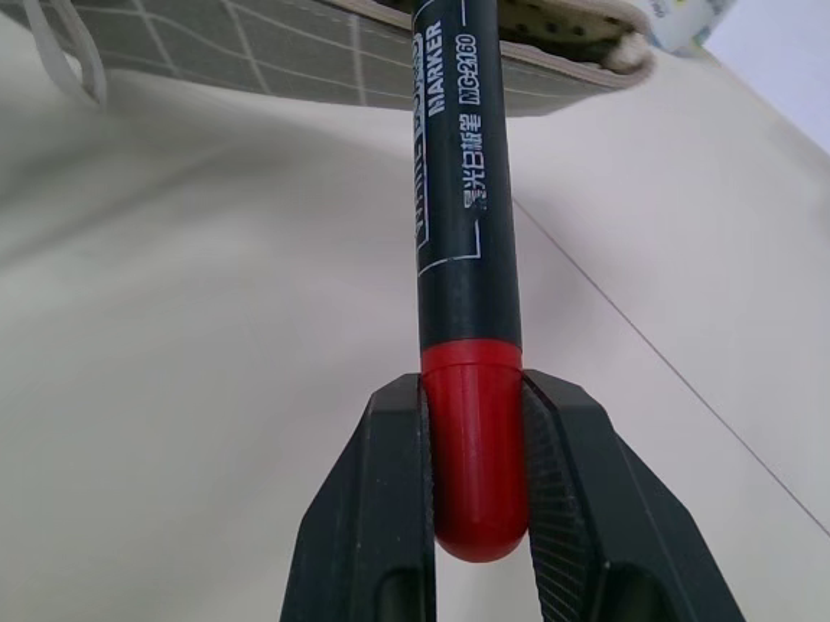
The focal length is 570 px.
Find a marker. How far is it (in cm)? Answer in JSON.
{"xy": [466, 246], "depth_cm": 9.5}
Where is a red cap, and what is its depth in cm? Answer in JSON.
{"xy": [472, 375], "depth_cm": 8.9}
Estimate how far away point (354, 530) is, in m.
0.06
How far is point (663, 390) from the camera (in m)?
0.28
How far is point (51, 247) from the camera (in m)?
0.20
